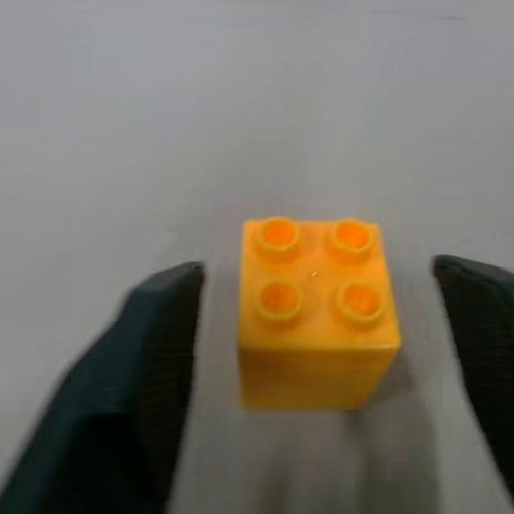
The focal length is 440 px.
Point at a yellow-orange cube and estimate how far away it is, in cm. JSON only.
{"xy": [319, 330], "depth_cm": 8.9}
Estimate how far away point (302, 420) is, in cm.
11.1
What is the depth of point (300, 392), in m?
0.10
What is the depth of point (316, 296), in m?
0.09
